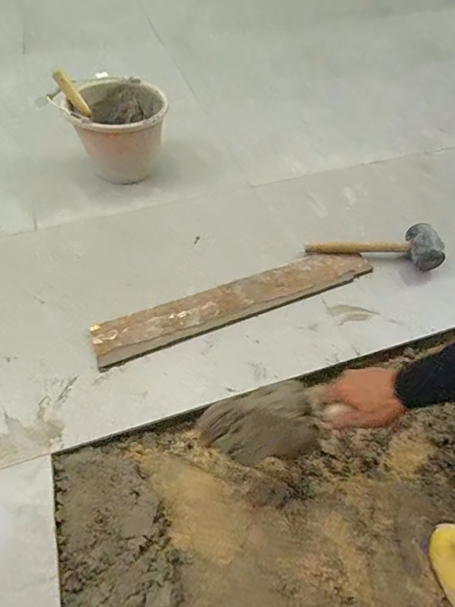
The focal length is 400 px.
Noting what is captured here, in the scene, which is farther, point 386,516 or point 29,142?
point 29,142

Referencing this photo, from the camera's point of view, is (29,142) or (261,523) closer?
(261,523)

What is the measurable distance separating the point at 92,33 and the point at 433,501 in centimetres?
215.0

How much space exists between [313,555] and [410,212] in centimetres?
86.7

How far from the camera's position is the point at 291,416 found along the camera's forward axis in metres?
0.587

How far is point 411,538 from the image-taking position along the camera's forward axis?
2.092ft

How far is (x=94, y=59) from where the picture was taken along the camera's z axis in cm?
183.1

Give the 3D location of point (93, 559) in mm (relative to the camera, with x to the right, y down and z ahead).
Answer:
(-200, 381, 599)

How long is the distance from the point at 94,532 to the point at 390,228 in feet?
3.232

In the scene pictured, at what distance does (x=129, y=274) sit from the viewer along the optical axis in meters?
0.977

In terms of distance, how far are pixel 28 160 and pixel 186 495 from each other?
1.104 metres

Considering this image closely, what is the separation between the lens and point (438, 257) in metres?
0.907

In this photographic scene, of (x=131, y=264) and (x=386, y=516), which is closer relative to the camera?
(x=386, y=516)

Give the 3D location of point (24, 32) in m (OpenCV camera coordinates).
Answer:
(-0.908, -1.207, 1.792)

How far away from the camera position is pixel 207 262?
39.70 inches

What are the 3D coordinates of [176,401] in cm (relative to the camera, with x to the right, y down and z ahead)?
(-9.5, 18.2, 74.3)

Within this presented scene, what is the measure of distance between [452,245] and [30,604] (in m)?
1.056

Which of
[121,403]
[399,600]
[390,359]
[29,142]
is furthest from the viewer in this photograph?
[29,142]

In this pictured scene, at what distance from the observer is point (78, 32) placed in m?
1.817

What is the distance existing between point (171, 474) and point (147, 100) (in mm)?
981

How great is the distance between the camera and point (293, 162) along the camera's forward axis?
1.373 metres

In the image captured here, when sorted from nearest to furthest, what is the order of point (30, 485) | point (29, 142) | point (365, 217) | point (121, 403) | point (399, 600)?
point (399, 600) < point (30, 485) < point (121, 403) < point (365, 217) < point (29, 142)

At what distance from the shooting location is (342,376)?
0.812 meters
